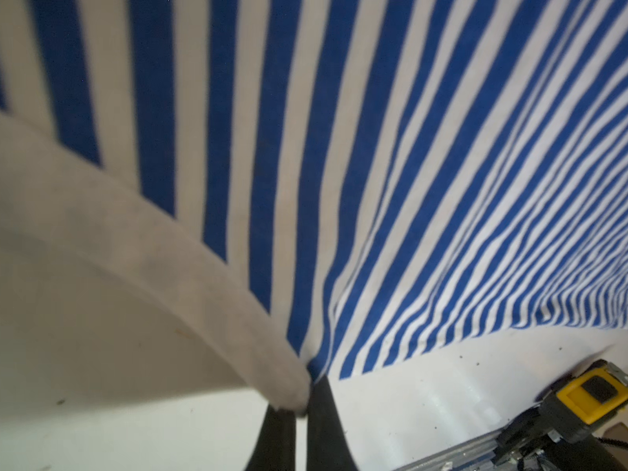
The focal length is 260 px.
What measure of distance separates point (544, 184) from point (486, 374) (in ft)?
0.459

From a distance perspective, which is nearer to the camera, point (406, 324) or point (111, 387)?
point (111, 387)

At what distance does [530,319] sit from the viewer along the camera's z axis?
0.457 feet

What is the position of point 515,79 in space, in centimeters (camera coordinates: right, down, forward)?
(4.6, -3.3, 6.2)

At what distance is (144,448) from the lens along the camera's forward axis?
3.59 inches

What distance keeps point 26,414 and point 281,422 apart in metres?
0.068

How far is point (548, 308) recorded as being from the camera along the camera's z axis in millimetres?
143

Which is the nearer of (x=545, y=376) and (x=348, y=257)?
(x=348, y=257)

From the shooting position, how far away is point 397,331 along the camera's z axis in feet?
0.341

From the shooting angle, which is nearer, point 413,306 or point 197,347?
point 197,347

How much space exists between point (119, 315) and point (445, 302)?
0.107 meters

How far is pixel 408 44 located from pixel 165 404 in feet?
0.368

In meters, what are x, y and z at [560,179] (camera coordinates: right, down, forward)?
(0.079, -0.017, 0.088)

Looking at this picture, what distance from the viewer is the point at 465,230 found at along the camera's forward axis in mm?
85

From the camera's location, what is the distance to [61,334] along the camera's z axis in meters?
0.058

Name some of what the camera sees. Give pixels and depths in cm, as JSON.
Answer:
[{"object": "yellow-and-black tape measure", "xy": [586, 391], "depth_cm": 24.2}]

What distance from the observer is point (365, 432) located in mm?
155

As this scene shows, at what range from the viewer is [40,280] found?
0.051m
